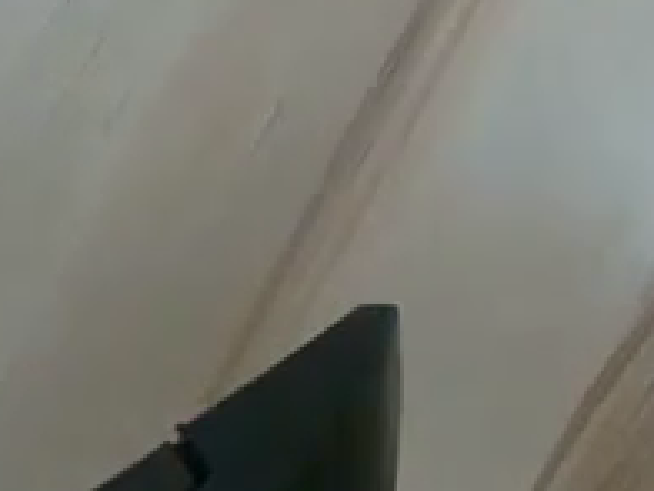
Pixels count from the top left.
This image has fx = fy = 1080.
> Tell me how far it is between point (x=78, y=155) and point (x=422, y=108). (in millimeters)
58 millimeters
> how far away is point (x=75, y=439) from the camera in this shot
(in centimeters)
19.1 centimeters
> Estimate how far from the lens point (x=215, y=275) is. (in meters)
0.188 meters
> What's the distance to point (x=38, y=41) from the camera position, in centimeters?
19.0 centimeters
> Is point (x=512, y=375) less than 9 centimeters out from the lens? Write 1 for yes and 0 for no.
0
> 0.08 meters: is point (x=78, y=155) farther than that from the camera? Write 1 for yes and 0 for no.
1
